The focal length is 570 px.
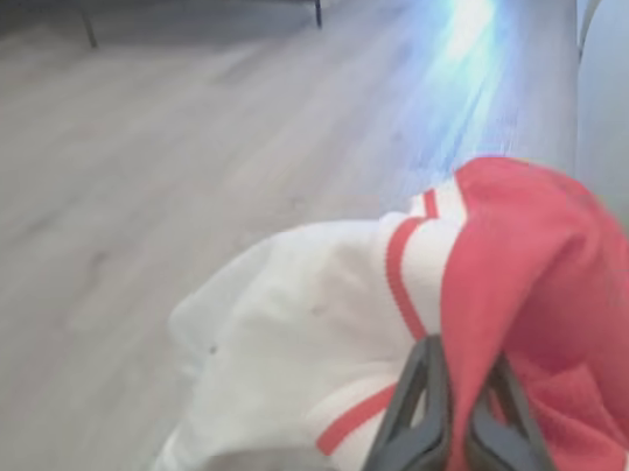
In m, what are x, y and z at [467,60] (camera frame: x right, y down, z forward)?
(0.492, -0.571, 1.852)

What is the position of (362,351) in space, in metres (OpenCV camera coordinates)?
(0.009, 0.023, 0.113)

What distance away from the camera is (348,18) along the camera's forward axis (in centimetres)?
225.1

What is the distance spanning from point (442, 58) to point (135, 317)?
53.37 inches

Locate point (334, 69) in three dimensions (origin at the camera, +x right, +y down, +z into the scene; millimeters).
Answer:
(68, -494, 1799)

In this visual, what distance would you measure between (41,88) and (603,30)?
56.00 inches

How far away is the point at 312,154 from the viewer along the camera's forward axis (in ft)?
4.386

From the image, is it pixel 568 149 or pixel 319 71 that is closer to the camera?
pixel 568 149

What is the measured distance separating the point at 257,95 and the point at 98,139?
0.412 metres

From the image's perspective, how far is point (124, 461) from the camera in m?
0.710

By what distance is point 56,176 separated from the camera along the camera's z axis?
4.304ft

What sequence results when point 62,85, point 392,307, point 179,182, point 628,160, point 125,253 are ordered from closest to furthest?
point 392,307, point 628,160, point 125,253, point 179,182, point 62,85

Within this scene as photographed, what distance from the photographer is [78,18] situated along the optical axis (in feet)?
7.538

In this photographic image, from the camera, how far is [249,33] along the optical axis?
2.096 meters

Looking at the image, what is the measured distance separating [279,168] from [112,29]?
3.827 feet

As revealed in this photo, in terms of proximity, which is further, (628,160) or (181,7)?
(181,7)

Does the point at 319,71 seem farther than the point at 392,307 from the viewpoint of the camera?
Yes

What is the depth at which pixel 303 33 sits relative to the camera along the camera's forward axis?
6.881 ft

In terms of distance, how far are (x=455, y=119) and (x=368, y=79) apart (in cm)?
34.3

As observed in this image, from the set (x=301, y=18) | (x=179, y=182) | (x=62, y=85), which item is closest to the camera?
(x=179, y=182)

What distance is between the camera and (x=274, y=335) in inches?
4.72

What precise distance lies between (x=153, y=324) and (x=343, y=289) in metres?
0.836

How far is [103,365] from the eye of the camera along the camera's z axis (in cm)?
84.9
